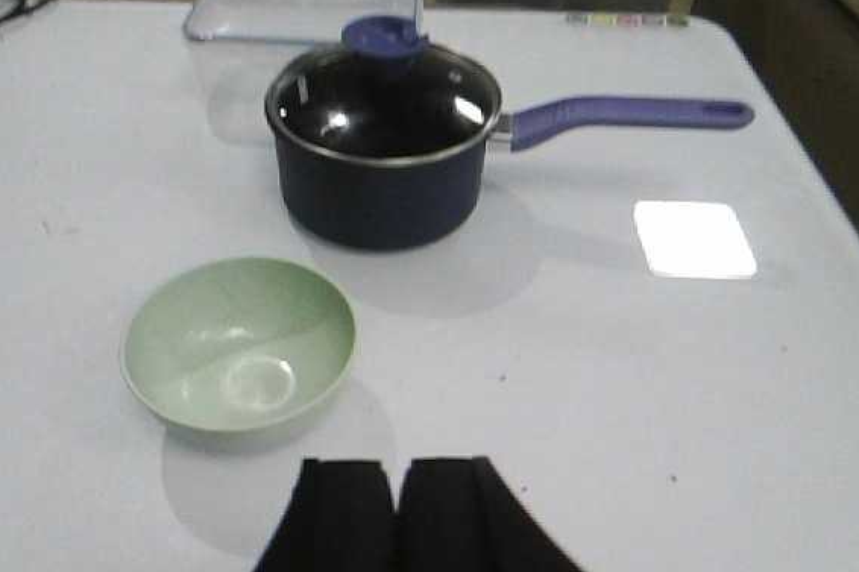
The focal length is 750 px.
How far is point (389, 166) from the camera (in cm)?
49.7
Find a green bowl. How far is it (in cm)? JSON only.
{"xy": [237, 352], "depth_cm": 49.5}
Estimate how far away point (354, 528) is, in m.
0.10
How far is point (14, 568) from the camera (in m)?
0.39
